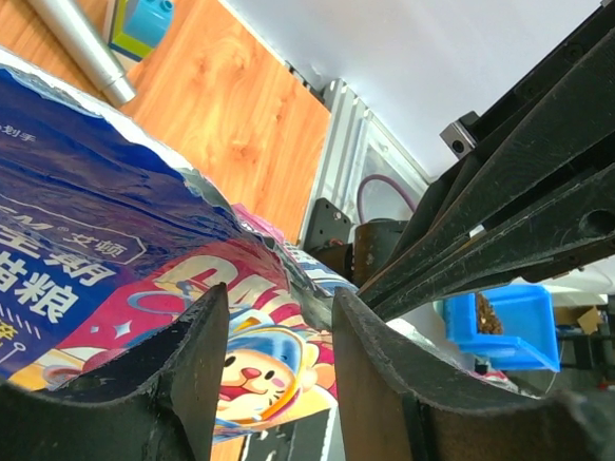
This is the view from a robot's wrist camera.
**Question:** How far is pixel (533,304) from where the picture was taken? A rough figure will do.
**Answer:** 36 in

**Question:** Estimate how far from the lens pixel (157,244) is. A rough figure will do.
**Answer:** 6 in

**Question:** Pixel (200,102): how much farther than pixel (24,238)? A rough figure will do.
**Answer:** 14 in

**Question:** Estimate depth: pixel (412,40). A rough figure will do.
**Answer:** 25 in

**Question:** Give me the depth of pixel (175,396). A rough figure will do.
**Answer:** 3 in

